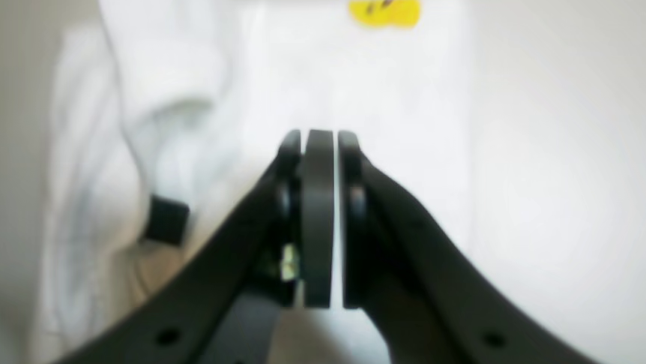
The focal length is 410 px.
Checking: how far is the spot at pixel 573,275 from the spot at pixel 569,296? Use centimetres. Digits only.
1.0
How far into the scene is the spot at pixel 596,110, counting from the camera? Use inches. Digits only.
8.0
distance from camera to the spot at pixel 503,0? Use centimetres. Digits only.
21.9
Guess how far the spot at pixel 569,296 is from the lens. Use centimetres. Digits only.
19.2
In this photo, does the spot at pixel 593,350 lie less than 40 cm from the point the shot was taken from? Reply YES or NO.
YES.
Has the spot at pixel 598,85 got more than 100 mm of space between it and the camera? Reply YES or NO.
YES.
